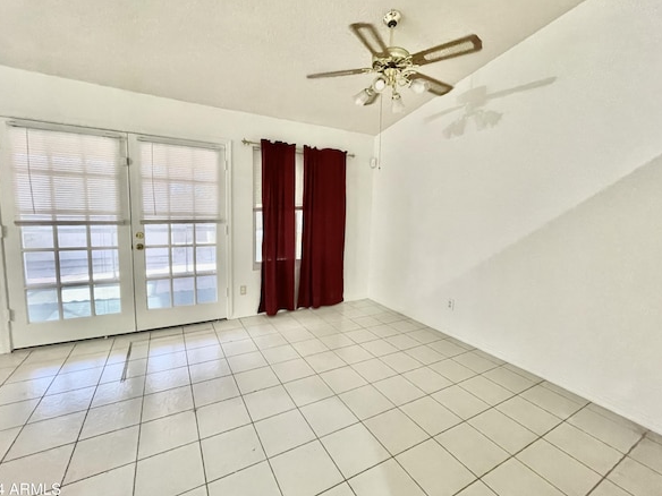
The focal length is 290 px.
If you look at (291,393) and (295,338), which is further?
(295,338)

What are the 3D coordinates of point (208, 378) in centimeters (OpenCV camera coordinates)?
(-101, 108, 239)

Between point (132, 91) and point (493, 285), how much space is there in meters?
4.09

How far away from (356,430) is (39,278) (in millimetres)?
3155

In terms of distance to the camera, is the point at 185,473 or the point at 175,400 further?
the point at 175,400

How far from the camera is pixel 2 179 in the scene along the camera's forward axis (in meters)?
2.50

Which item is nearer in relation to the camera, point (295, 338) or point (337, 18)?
point (337, 18)

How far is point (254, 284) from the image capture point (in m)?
3.72

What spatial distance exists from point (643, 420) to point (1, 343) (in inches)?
205

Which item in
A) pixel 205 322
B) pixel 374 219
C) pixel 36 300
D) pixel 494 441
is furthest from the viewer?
pixel 374 219

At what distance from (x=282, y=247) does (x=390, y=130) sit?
225 cm

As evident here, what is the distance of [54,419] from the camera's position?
1904mm

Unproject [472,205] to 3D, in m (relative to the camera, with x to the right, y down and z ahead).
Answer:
(1.48, -0.45, 2.98)

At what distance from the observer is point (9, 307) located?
264 cm

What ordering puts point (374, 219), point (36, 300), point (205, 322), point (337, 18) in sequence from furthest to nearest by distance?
point (374, 219), point (205, 322), point (36, 300), point (337, 18)

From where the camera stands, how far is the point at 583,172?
2174 millimetres

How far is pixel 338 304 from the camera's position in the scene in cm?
435

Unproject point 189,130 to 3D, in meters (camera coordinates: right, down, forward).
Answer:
(-1.54, -1.29, 3.12)

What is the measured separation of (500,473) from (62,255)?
3853 millimetres

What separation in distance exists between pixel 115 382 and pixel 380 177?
3.81 m

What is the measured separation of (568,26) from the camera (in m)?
2.20

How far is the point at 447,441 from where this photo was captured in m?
1.80

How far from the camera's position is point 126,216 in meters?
2.95
